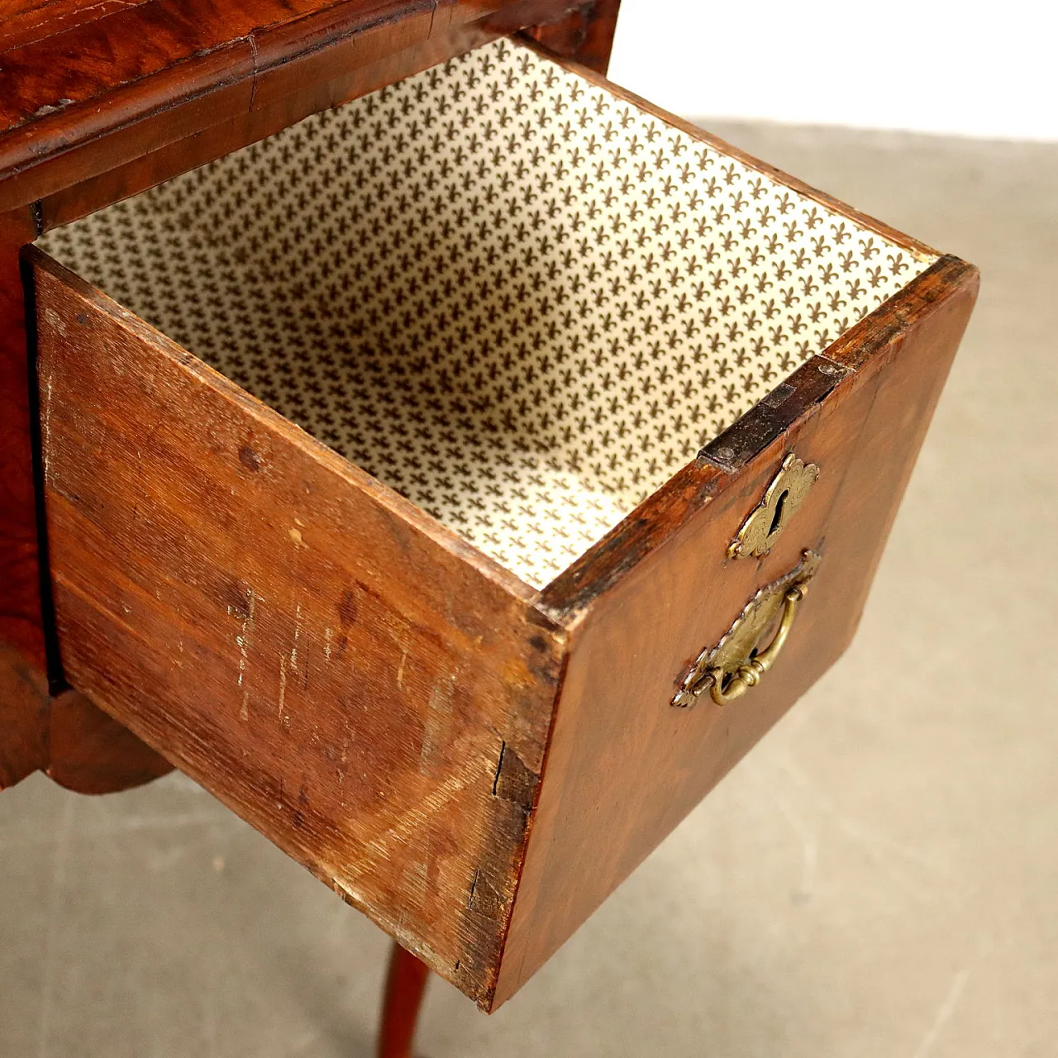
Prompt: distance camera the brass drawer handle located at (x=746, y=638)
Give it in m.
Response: ~0.912 metres.

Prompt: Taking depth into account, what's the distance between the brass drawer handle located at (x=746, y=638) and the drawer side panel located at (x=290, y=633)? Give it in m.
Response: ~0.182 metres.

